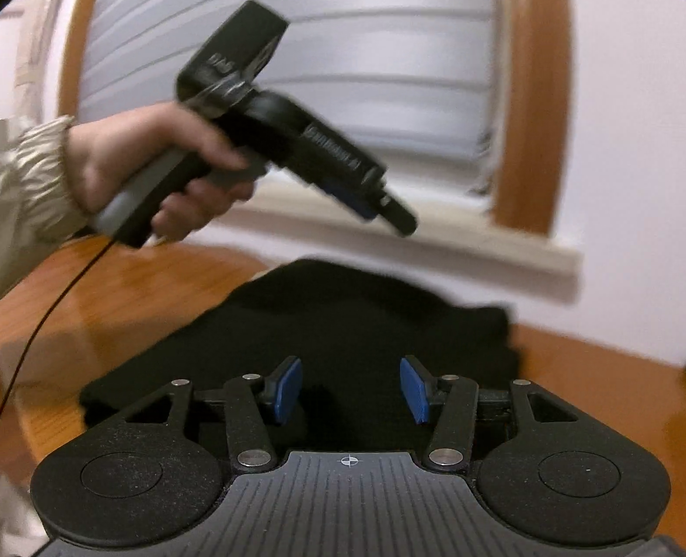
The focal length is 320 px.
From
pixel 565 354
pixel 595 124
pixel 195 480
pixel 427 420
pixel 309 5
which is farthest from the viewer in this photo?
pixel 309 5

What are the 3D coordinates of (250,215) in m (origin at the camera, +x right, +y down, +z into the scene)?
(-0.155, -0.105, 0.528)

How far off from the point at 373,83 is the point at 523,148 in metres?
0.250

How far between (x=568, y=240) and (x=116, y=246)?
2.671 feet

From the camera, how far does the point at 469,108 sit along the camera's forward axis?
1.270 feet

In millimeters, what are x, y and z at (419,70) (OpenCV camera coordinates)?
(110, -302, 396)

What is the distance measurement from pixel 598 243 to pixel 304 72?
1.673 ft

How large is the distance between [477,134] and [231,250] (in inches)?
17.97

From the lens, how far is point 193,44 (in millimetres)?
540

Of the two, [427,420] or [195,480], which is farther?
[427,420]

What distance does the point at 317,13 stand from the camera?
0.418m

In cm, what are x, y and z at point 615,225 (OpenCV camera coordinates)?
(33.3, -6.5, 29.3)

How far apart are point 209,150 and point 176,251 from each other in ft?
1.520

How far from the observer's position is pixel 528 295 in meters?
0.370

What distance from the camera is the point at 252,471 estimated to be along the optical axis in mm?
53

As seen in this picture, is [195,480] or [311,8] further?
[311,8]

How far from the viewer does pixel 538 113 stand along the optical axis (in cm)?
28.3

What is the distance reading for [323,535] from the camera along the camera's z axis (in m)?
0.038

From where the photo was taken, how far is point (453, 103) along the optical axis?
395mm

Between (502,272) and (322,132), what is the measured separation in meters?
0.300

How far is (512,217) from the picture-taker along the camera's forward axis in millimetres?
340

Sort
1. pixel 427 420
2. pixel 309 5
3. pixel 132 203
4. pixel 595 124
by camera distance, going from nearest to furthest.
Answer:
pixel 427 420 → pixel 132 203 → pixel 595 124 → pixel 309 5

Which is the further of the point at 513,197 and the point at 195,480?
the point at 513,197
